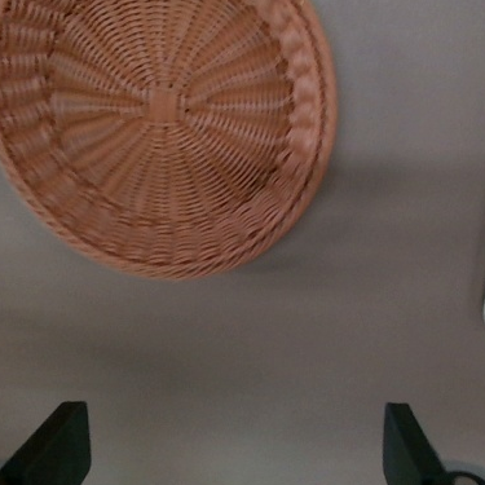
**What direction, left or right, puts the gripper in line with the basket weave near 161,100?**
left

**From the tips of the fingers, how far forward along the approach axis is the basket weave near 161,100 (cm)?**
30.1

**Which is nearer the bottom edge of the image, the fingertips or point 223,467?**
point 223,467

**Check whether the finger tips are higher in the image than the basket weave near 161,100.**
no

